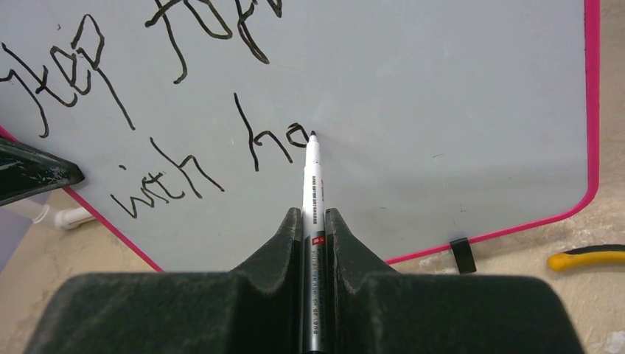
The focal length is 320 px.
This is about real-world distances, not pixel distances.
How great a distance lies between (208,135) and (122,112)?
56mm

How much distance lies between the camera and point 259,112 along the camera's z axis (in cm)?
19.4

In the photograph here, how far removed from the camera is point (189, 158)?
0.22m

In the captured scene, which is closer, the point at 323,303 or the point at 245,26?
the point at 323,303

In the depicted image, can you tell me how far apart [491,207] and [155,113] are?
0.23 m

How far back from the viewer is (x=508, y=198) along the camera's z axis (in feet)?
0.69

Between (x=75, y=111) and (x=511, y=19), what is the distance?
259mm

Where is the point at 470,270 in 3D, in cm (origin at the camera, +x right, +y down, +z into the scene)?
(11.7, 6.8, 24.5)

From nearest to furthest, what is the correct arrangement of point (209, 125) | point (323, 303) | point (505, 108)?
point (323, 303) < point (505, 108) < point (209, 125)

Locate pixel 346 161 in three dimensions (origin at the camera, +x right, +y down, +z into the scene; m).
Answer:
(0.018, -0.013, 0.208)

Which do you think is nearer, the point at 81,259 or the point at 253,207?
the point at 253,207

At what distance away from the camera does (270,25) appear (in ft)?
0.54

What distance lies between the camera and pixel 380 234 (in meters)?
0.24

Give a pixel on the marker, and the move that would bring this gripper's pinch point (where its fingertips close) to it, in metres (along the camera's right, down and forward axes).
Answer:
[312,177], offset (-0.001, -0.028, 0.015)

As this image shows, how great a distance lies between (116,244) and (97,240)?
51 mm

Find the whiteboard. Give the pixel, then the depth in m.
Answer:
[442,110], 0.182 m

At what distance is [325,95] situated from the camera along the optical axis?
184 mm

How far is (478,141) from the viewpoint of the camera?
19.0 centimetres

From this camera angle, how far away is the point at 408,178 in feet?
0.69
